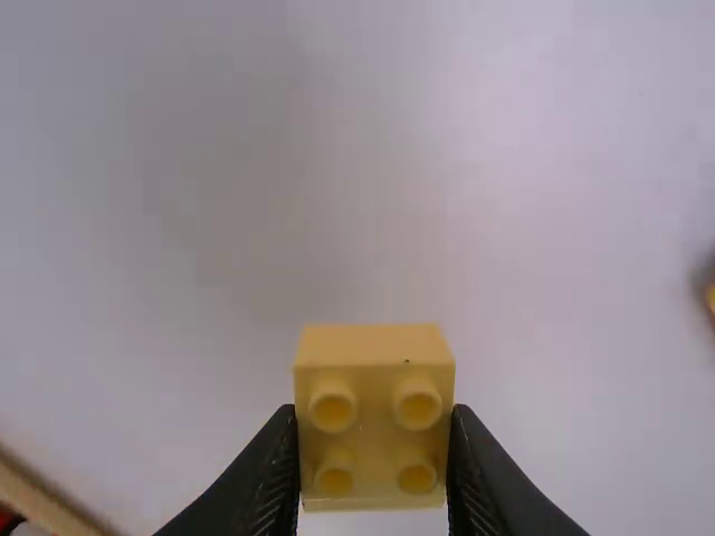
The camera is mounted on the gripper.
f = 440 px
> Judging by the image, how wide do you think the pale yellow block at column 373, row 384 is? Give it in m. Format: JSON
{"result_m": 0.030}
